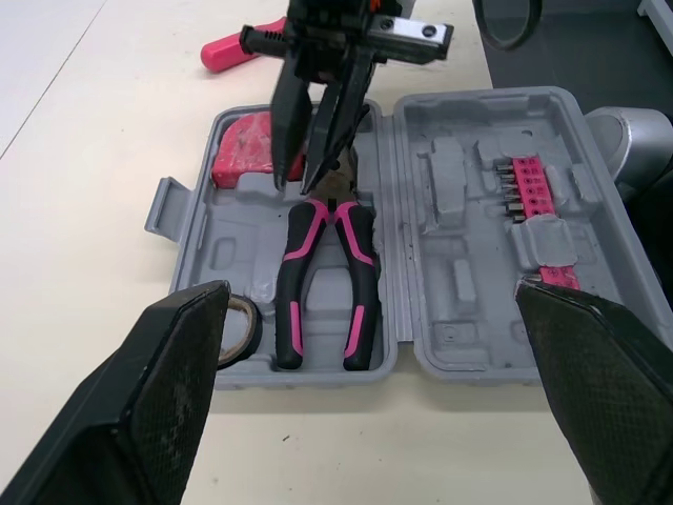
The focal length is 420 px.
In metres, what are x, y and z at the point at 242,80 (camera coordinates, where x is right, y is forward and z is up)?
(-0.080, 0.349, 0.147)

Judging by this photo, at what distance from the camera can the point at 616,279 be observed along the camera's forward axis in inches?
8.24

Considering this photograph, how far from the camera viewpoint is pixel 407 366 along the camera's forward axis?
205 mm

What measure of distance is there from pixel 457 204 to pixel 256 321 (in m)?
0.13

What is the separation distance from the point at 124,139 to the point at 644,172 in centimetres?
41.3

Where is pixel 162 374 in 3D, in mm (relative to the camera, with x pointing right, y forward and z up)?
(-27, 63, -18)

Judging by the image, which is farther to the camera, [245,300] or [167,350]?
[245,300]

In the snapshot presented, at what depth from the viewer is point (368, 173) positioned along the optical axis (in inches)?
10.25

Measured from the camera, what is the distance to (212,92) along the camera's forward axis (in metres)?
0.34

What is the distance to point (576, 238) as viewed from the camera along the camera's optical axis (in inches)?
8.82

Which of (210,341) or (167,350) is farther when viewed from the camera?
(210,341)

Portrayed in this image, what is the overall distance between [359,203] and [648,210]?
24.4cm

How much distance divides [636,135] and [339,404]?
1.026ft

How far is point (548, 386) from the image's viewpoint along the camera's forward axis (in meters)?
0.09

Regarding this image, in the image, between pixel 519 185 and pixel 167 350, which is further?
pixel 519 185

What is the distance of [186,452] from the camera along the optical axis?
7.2 centimetres

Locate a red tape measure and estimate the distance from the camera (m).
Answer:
(243, 158), 0.272 m

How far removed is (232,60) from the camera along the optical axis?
1.168ft
